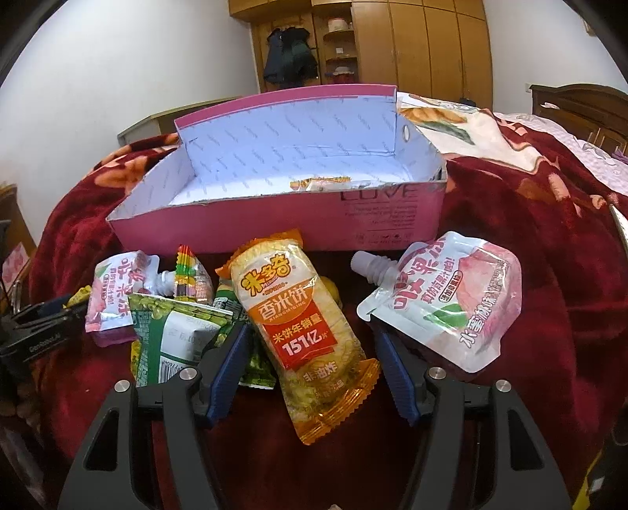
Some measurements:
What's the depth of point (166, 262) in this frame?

Roughly 6.9 in.

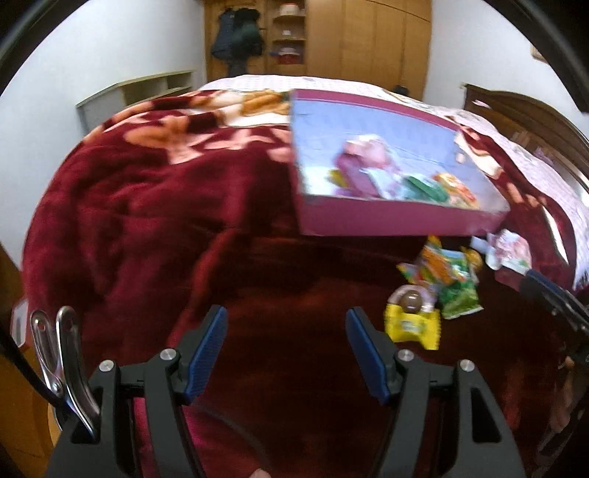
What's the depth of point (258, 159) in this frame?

Roughly 10.0 in.

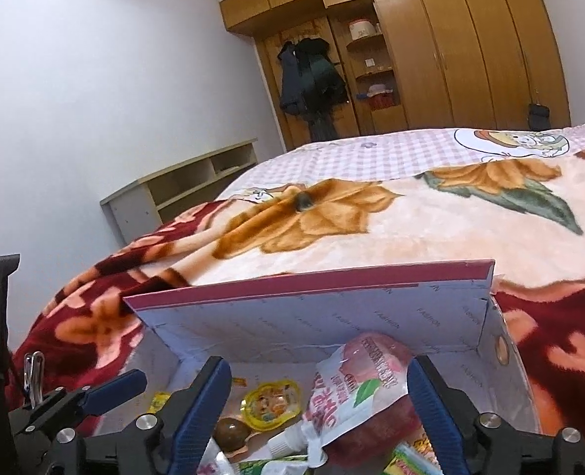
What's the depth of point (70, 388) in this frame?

Roughly 10.6 in.

